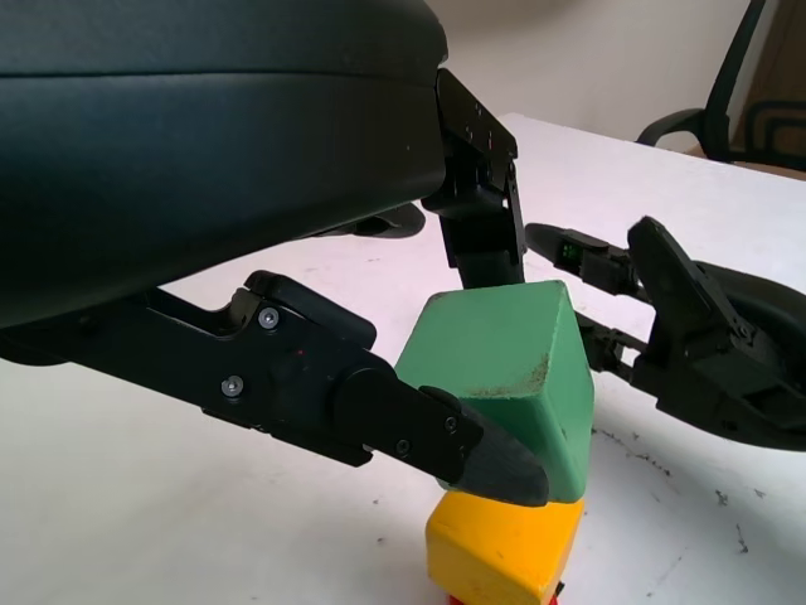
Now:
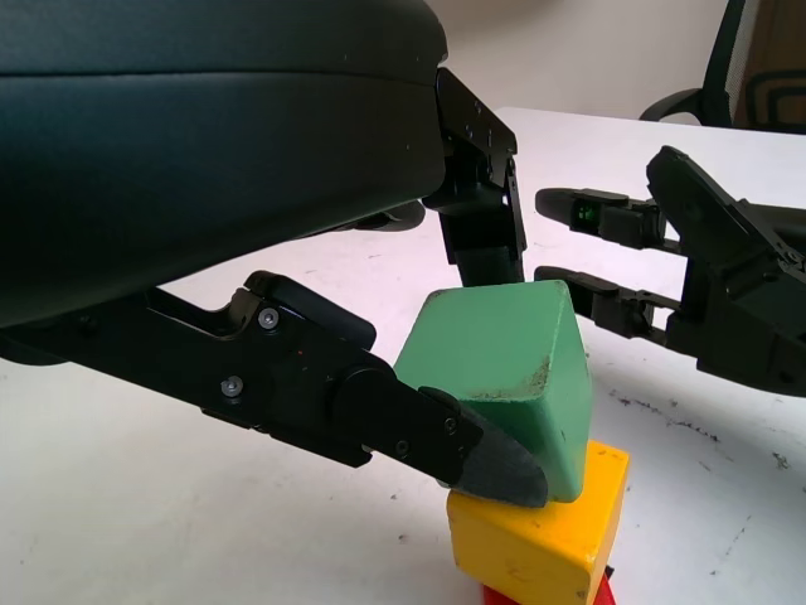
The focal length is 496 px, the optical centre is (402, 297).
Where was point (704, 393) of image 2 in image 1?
[663, 430]
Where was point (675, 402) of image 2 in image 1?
[637, 435]
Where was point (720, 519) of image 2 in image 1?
[662, 547]
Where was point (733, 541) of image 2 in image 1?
[670, 567]
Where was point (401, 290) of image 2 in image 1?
[395, 299]
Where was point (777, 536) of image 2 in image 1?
[708, 565]
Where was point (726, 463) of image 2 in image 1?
[674, 496]
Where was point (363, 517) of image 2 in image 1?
[346, 519]
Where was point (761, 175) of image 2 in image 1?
[743, 217]
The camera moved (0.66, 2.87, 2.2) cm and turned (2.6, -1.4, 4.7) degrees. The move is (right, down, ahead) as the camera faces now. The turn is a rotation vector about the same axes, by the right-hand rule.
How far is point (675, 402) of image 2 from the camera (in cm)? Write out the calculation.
Same point in image 1: (637, 435)
Lens distortion: small
Without the rotation = (637, 435) rotated by (-2.6, 1.4, -4.7) degrees = (667, 441)
Shift in y = 441 - 402 = 39 px
Pixels from centre = 441 - 297 = 144 px
Depth = (focal length × move down - pixels from centre × move ahead) / shift = (496 × 2.87 - 144 × 2.2) / 39 = (1423.52 - 316.8) / 39 = 1106.72 / 39 = 28.4 cm
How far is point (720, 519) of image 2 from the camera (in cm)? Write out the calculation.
Same point in image 1: (662, 547)
Lens distortion: small
Without the rotation = (662, 547) rotated by (-2.6, 1.4, -4.7) degrees = (705, 556)
Shift in y = 556 - 519 = 37 px
Pixels from centre = 556 - 297 = 259 px
Depth = (focal length × move down - pixels from centre × move ahead) / shift = (496 × 2.87 - 259 × 2.2) / 37 = (1423.52 - 569.8) / 37 = 853.72 / 37 = 23.1 cm
